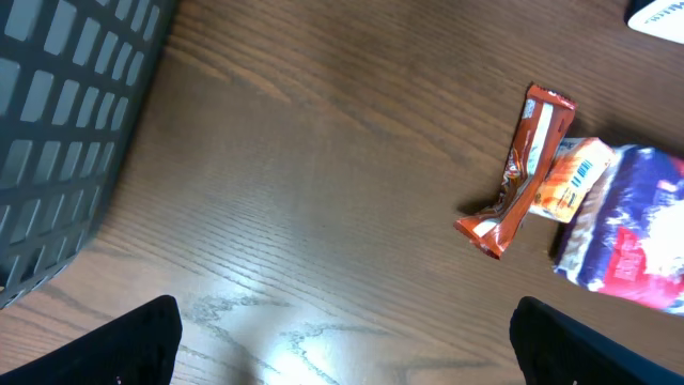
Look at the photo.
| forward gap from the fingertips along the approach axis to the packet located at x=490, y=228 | 198 mm. |
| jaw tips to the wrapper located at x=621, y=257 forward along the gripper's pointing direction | 173 mm. |
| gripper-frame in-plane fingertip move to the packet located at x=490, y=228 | Right: 132 mm; down: 95 mm. |
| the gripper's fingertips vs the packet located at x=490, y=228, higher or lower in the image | Lower. |
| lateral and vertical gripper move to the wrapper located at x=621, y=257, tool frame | Right: 241 mm; down: 109 mm. |
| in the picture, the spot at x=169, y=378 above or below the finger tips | Below. |
